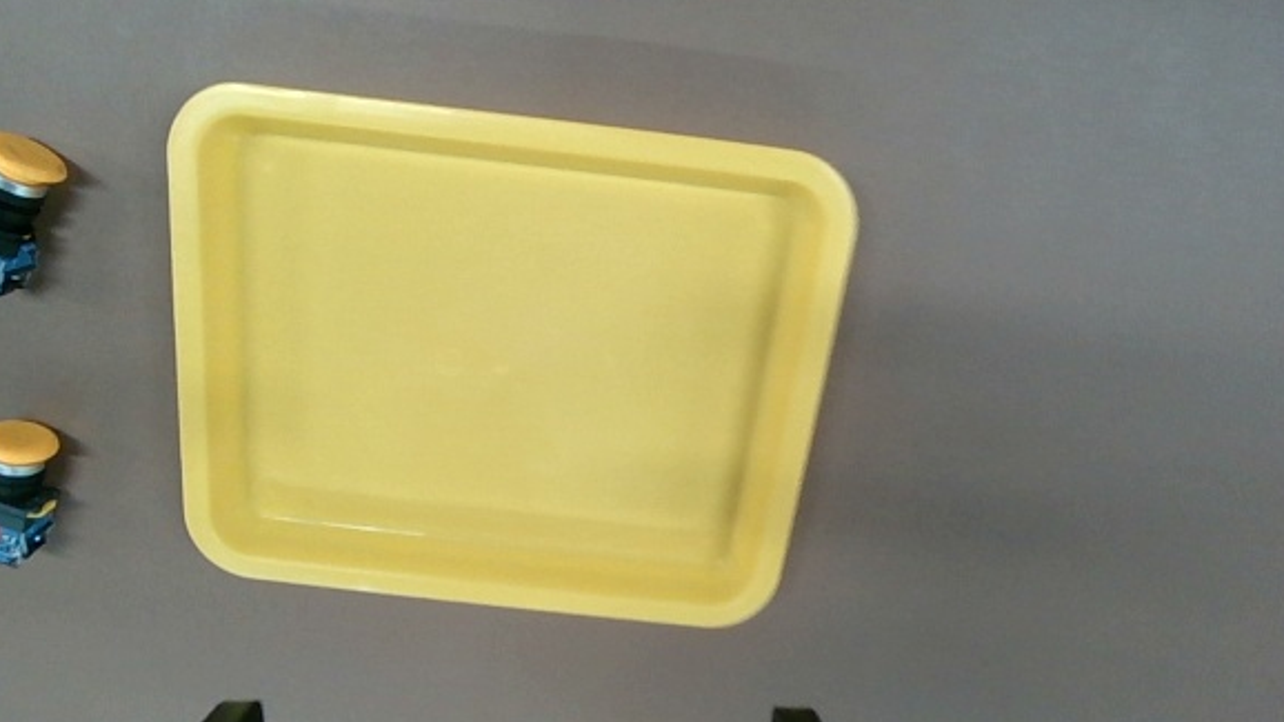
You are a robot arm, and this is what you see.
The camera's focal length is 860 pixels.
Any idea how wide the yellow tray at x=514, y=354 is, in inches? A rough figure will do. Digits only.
13
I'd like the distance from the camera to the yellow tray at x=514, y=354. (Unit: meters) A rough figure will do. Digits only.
0.47
